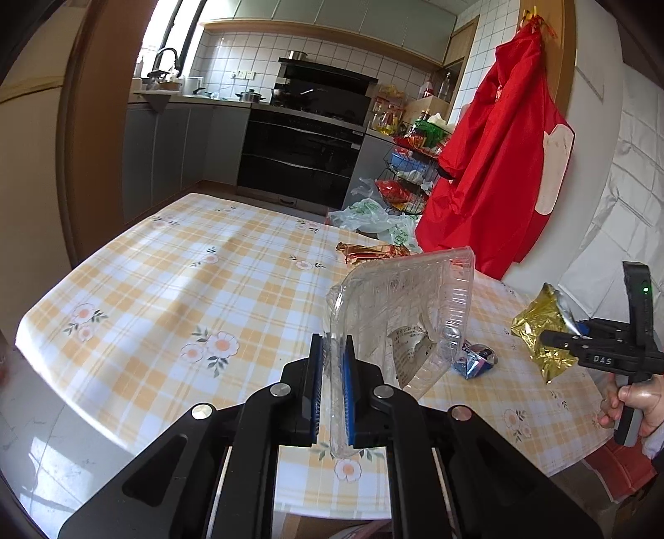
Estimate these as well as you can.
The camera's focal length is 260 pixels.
Compared with point (232, 331), point (172, 151) is farther from the lens by 0.98m.
In the depth comparison of point (338, 87) and point (278, 353), the closer one is point (278, 353).
Point (112, 263) is at a depth of 0.30m.
Of point (448, 101) and point (367, 137), the camera is farther from point (367, 137).
